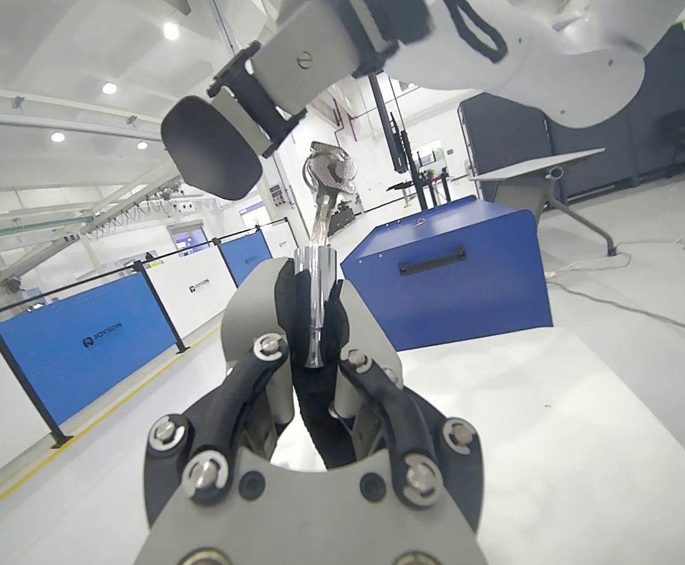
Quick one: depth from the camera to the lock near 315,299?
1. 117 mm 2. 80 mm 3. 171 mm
1
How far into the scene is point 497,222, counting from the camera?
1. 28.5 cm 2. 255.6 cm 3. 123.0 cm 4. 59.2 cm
4
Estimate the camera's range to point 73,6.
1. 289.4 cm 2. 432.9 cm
1
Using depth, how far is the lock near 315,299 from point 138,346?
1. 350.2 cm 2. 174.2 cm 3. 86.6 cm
1
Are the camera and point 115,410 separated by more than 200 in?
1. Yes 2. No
2
